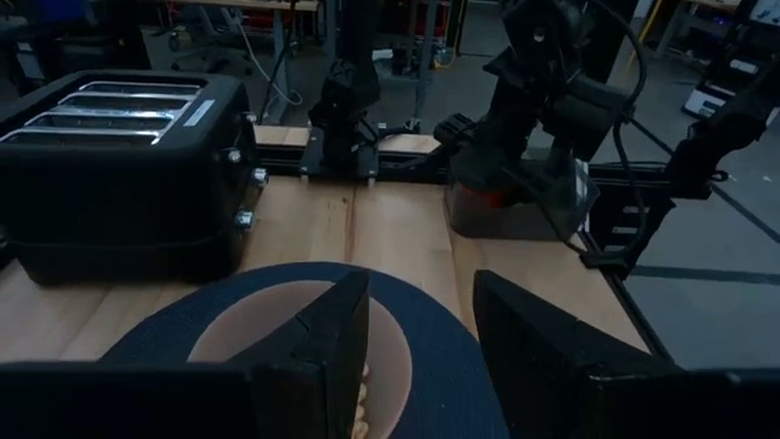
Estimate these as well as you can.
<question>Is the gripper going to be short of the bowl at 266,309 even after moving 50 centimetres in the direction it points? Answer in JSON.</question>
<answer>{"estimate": false}</answer>
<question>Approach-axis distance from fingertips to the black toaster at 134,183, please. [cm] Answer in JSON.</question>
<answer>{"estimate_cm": 26}</answer>
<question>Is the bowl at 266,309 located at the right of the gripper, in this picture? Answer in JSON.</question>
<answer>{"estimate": false}</answer>
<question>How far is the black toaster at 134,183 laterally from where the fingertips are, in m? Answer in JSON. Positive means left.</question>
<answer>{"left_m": 0.26}</answer>
